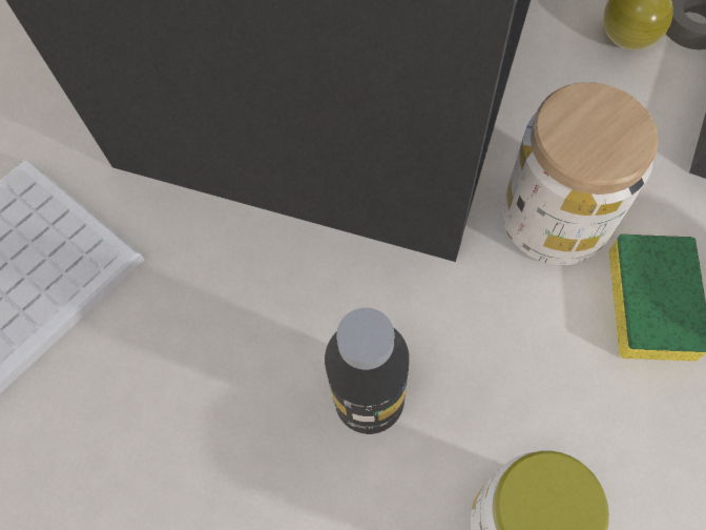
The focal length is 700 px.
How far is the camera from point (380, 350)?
36.0 cm

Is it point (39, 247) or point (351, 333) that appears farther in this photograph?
point (39, 247)

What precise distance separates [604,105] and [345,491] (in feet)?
0.990

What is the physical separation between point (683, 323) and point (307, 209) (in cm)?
28.1

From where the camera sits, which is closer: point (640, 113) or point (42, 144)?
point (640, 113)

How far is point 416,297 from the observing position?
516 millimetres

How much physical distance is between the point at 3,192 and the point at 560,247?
0.417m

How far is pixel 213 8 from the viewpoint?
1.184 ft

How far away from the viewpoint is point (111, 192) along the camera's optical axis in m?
0.564

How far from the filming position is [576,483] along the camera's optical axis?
362 millimetres

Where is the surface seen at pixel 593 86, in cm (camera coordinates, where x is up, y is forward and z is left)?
(11.6, 44.8, -15.6)

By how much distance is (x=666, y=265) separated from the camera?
48.9cm

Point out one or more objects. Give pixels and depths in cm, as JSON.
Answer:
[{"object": "sponge", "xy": [659, 298], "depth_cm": 47.9}, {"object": "bottle", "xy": [368, 371], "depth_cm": 37.4}]

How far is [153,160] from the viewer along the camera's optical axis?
0.538 metres

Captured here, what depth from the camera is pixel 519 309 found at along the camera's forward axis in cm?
50.9

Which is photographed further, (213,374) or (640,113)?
(213,374)

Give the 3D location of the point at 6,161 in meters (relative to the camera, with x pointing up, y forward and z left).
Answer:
(0.083, 0.579, 0.276)

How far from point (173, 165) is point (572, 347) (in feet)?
1.060
